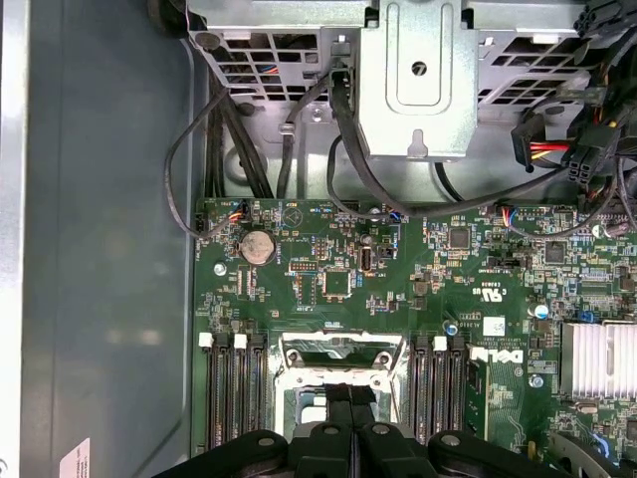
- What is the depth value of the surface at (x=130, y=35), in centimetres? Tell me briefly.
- 16.6 centimeters or so.
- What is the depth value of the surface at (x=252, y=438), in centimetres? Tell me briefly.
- 10.5 centimeters or so.
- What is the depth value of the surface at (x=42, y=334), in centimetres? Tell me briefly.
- 11.6 centimeters or so.
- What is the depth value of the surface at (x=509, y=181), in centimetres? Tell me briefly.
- 25.2 centimeters or so.
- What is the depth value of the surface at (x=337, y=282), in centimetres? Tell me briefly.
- 24.1 centimeters or so.
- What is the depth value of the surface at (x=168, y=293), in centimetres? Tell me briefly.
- 21.4 centimeters or so.
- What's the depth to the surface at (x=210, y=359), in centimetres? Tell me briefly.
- Somewhere near 23.8 centimeters.
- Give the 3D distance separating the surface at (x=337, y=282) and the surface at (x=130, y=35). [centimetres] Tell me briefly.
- Close to 16.3 centimeters.
